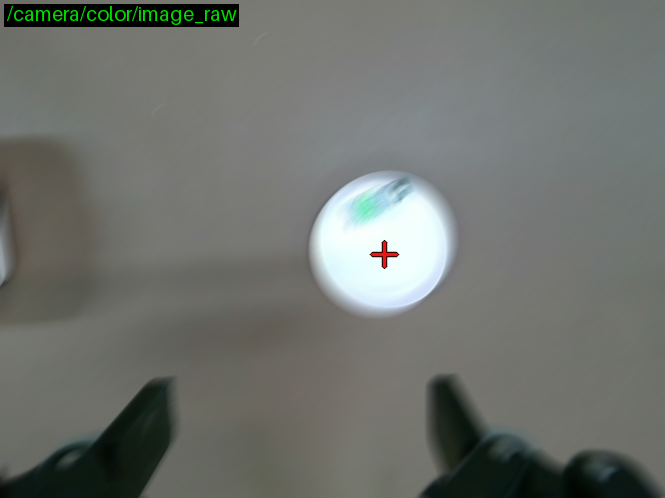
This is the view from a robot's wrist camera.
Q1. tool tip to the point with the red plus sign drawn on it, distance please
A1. 44.6 cm

